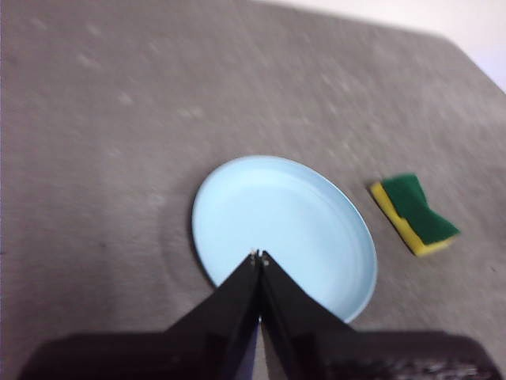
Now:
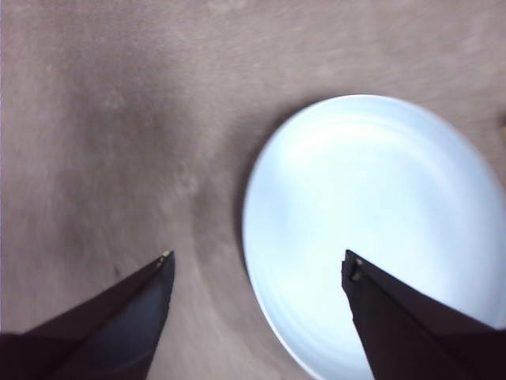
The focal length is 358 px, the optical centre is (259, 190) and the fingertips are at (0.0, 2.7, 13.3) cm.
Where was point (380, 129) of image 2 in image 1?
[286, 179]
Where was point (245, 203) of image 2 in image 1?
[194, 212]
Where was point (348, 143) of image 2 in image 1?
[264, 185]
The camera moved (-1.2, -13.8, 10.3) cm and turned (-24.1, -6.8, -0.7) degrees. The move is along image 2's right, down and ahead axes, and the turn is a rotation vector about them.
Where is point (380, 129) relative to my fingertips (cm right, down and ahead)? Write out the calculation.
In image 1: (286, 179)
Lens distortion: small
Without the rotation = (286, 179) rotated by (24.1, 6.8, 0.7) degrees = (337, 15)
Shift in y = 15 - 129 = -114 px
Pixels from centre = 15 - 190 = -175 px
Depth = (focal length * move down - pixels from centre * move ahead) / shift = (358 * (-13.8) - (-175) * 10.3) / (-114) = (-4940.4 - (-1802.5)) / (-114) = -3137.9 / (-114) = 27.5 cm
Right of the camera = (x - centre x) * depth / focal length = (380 - 259) * 27.5 / 358 = 9.3 cm
Down from the camera = (y - centre y) * depth / focal length = (129 - 190) * 27.5 / 358 = -4.7 cm
From the fingertips = (right, down, depth) - fingertips = (9.3, -4.7, 27.5) - (0.0, 2.7, 13.3) = (9.3, -7.4, 14.2) cm
Between the fingers? no
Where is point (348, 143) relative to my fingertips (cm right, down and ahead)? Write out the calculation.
In image 1: (264, 185)
Lens distortion: small
Without the rotation = (264, 185) rotated by (24.1, 6.8, 0.7) degrees = (311, 23)
Shift in y = 23 - 143 = -120 px
Pixels from centre = 23 - 190 = -167 px
Depth = (focal length * move down - pixels from centre * move ahead) / shift = (358 * (-13.8) - (-167) * 10.3) / (-120) = (-4940.4 - (-1720.1)) / (-120) = -3220.3 / (-120) = 26.8 cm
Right of the camera = (x - centre x) * depth / focal length = (348 - 259) * 26.8 / 358 = 6.7 cm
Down from the camera = (y - centre y) * depth / focal length = (143 - 190) * 26.8 / 358 = -3.5 cm
From the fingertips = (right, down, depth) - fingertips = (6.7, -3.5, 26.8) - (0.0, 2.7, 13.3) = (6.7, -6.2, 13.5) cm
Between the fingers? no
